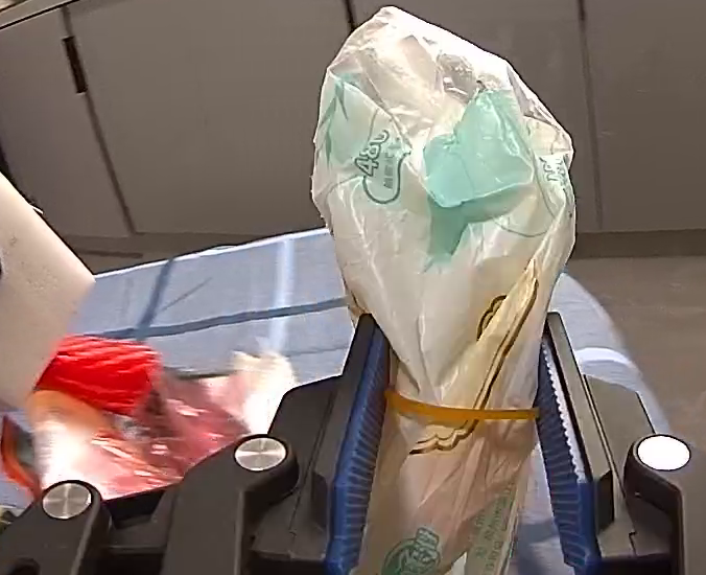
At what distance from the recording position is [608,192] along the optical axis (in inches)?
44.86

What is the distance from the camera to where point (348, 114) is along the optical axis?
0.423 feet

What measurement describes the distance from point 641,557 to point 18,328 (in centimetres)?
17.7

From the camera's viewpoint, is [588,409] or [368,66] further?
[368,66]

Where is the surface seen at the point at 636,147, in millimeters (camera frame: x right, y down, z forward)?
(511, -244, 1068)

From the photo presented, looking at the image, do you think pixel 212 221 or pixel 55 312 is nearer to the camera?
pixel 55 312

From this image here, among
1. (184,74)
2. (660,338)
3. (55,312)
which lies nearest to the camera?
(55,312)

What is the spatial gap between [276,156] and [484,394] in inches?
52.82

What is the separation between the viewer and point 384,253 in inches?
4.66

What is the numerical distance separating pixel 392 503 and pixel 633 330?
1.055 metres

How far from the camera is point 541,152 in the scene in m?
0.115

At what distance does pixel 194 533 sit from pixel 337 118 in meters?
0.089

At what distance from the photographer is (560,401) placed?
0.304ft

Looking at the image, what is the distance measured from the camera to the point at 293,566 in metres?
0.071

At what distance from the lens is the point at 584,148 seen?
3.640 feet

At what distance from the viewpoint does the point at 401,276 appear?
11.6 centimetres

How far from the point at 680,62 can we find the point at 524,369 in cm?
105.8

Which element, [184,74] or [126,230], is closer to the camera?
[184,74]

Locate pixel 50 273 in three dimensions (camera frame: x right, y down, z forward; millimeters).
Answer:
(-96, -1, 189)

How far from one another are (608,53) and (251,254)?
794 mm

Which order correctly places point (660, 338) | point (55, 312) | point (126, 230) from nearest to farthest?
point (55, 312)
point (660, 338)
point (126, 230)

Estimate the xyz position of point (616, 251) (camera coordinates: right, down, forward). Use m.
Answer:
(0.521, -0.062, 1.209)

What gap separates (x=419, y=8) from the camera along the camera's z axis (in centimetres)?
108.4
